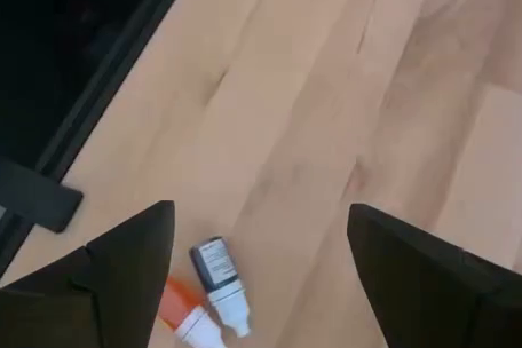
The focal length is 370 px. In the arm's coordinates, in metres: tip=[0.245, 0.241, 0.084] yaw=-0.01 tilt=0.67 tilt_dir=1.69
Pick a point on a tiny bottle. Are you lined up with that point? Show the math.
Tiny bottle: at (210, 258)
Going straight down, the gripper lands at: (271, 240)
Error right in the image ≈ -0.030 m
Error up in the image ≈ -0.010 m
Image right, in the arm's axes = (cos(yaw), sin(yaw)) = (cos(-0.01), sin(-0.01)) = (1.000, -0.010)
Image up, in the arm's axes = (-sin(yaw), cos(yaw)) = (0.010, 1.000)
Move = error right × image right + error up × image up = -0.030 × (1.000, -0.010) + (-0.010) × (0.010, 1.000) = (-0.030, -0.010) m
Target = tip + move = (0.245, 0.241) + (-0.030, -0.010) = (0.215, 0.231) m
Length of the move = √((-0.030)² + (-0.010)²) = 0.032 m
Lined up (within 0.02 m)? 0.032 ≥ 0.02, so no
